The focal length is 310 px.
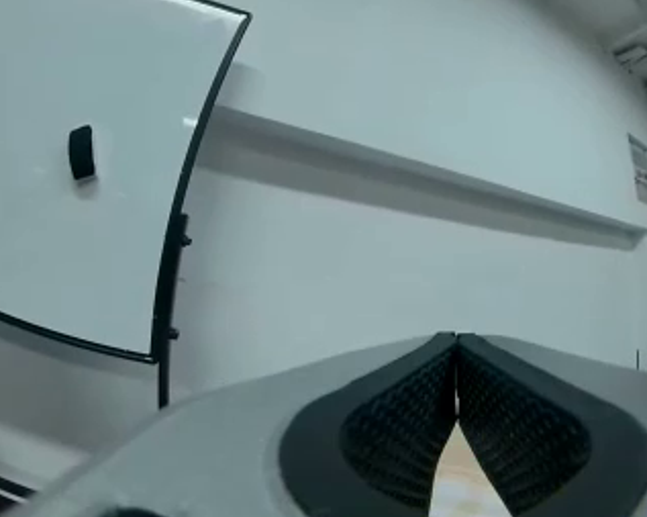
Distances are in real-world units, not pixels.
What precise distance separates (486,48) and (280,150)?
0.986 m

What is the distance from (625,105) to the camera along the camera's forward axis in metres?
1.245

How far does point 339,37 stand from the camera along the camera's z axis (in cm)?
87.7

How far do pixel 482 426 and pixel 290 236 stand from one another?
94.1 centimetres

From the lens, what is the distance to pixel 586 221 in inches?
49.89

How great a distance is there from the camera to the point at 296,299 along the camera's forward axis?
100.8cm

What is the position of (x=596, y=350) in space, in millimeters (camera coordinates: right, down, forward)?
(1422, 621, 1272)

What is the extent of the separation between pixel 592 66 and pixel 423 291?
1866 mm

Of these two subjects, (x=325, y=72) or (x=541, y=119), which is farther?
(x=541, y=119)

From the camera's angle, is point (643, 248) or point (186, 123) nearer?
point (186, 123)

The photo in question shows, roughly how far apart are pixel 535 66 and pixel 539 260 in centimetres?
100.4

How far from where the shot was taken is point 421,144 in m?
0.931

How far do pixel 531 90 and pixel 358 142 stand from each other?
944 mm

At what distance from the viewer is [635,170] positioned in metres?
1.243

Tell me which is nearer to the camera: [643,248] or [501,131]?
[501,131]

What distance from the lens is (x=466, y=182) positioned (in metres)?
1.031

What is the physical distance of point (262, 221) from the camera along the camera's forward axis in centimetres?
98.9

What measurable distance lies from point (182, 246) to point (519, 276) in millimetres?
1226

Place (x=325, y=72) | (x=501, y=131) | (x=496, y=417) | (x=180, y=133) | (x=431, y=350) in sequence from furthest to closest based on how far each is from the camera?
(x=501, y=131)
(x=325, y=72)
(x=180, y=133)
(x=431, y=350)
(x=496, y=417)

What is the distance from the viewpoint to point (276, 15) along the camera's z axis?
83.7cm

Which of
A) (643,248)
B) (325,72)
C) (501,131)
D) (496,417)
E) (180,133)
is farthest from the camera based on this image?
(643,248)

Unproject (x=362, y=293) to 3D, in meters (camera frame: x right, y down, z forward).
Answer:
(0.122, 0.115, 1.043)

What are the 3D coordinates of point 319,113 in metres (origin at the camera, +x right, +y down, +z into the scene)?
(-0.033, -0.417, 0.869)
